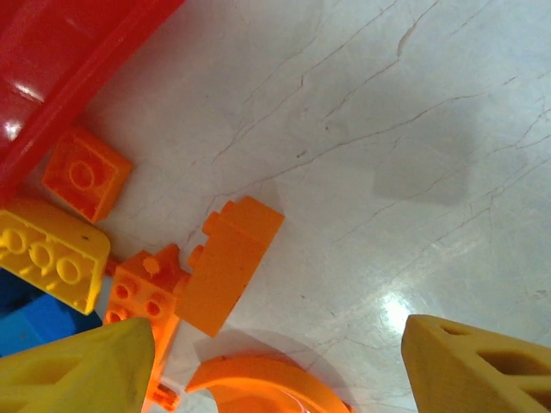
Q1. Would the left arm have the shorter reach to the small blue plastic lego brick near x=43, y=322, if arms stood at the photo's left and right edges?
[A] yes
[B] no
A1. A

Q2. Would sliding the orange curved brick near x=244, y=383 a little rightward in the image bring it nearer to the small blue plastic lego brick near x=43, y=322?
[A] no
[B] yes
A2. A

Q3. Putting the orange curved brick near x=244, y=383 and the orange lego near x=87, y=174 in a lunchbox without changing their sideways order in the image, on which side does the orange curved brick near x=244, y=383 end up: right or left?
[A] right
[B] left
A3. A

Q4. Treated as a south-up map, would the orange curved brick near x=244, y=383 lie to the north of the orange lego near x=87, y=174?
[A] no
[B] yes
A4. B

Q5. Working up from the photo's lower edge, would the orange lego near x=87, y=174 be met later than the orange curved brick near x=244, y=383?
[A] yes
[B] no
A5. A

